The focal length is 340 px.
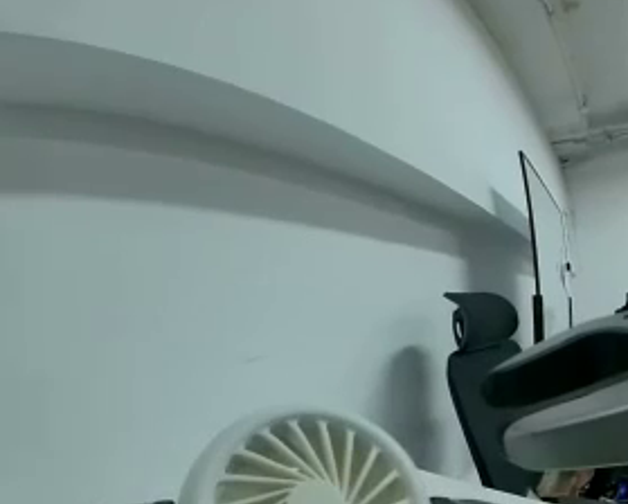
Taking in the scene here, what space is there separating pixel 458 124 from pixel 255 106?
911 millimetres

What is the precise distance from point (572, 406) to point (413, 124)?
36.06 inches

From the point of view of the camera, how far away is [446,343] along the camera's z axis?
3.834 feet

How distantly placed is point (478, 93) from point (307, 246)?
135.8cm

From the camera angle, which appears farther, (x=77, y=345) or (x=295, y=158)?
(x=295, y=158)

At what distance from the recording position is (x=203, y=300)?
56.9 cm

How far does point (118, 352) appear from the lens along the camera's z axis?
449 mm

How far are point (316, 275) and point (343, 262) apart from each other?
103mm

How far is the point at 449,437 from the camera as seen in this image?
110.9 centimetres

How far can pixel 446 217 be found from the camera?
133.2cm

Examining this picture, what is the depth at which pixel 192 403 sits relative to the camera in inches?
19.97

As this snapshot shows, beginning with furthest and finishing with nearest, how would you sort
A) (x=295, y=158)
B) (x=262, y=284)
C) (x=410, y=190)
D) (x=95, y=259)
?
(x=410, y=190), (x=295, y=158), (x=262, y=284), (x=95, y=259)

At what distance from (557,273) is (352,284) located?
132.8cm

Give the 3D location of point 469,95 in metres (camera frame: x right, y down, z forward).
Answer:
(0.666, -0.706, 1.426)

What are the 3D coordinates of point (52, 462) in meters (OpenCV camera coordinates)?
(-0.370, 0.273, 0.338)

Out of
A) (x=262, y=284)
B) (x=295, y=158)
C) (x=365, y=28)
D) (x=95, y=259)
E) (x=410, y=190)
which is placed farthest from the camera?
(x=410, y=190)

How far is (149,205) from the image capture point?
1.769 ft

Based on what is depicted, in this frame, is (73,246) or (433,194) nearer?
(73,246)

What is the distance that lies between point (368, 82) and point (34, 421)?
0.921 meters

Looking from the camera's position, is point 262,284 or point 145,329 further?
point 262,284

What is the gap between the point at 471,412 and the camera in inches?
26.67

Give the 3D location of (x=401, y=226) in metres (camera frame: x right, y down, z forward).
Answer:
(0.273, -0.086, 1.070)

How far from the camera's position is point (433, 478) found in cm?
57.1
